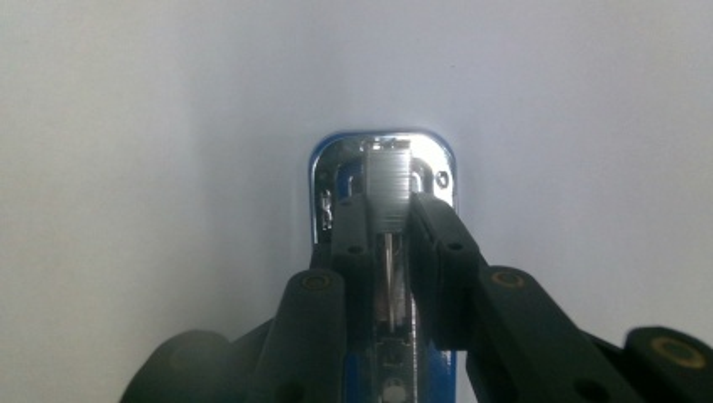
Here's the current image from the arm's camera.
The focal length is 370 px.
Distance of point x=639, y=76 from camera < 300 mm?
Yes
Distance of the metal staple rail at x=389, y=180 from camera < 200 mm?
Yes
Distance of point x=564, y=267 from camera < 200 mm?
Yes
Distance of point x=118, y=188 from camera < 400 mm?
Yes
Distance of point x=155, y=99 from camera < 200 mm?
Yes
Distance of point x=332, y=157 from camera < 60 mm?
No
